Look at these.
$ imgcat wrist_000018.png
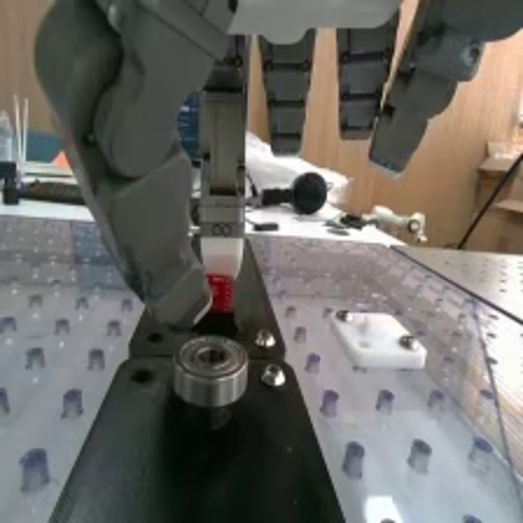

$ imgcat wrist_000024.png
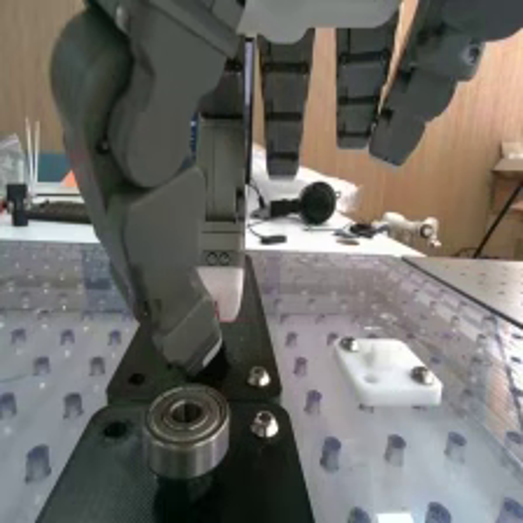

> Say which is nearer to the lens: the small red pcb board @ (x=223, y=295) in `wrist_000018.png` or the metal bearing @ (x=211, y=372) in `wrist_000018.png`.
The metal bearing
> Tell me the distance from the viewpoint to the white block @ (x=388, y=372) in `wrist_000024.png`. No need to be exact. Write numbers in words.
Fifteen centimetres
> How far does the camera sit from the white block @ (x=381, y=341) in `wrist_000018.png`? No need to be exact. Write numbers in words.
Sixteen centimetres
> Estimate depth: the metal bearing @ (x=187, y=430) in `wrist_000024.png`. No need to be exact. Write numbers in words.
Eight centimetres
